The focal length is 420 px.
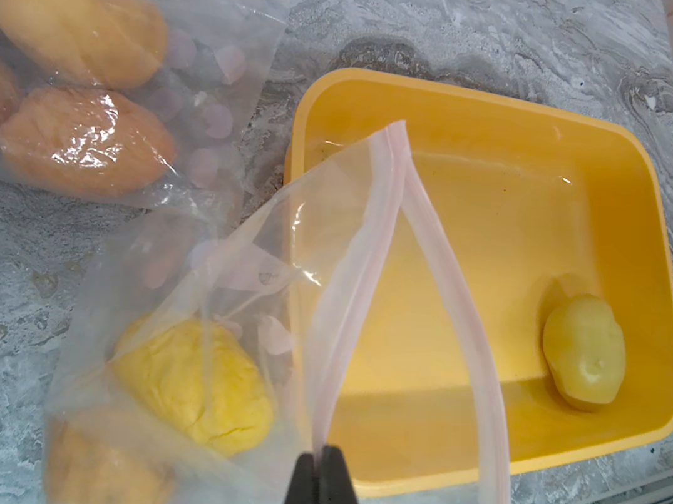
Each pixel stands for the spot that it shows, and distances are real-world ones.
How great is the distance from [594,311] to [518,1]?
1.021 ft

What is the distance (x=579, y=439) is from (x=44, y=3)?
423mm

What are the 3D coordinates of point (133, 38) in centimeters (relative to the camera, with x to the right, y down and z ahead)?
(-11.2, -11.0, 22.2)

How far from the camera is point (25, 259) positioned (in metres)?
0.244

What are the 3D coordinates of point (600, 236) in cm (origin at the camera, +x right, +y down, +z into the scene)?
(26.1, -1.5, 42.9)

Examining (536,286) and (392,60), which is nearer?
(392,60)

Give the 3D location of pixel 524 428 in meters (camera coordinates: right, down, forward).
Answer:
(0.145, 0.128, 0.340)

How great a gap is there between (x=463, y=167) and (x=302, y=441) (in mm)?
336

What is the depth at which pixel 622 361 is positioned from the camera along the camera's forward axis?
37.3cm

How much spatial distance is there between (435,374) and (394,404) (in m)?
0.043

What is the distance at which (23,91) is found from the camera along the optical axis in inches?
8.40

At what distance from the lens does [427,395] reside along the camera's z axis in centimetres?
34.3

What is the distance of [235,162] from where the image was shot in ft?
0.993

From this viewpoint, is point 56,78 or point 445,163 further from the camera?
point 445,163

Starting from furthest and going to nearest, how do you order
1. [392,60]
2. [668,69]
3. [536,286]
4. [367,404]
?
[668,69] → [536,286] → [392,60] → [367,404]

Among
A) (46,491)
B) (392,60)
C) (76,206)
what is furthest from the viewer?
(392,60)

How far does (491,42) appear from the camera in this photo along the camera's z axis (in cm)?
42.4

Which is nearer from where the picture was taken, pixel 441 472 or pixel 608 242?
pixel 441 472

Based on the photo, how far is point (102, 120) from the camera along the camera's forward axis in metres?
0.219

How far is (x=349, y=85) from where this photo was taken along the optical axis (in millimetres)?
278

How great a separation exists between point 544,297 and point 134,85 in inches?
14.93

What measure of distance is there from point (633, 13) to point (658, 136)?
154 millimetres

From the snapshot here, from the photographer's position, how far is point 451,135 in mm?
360
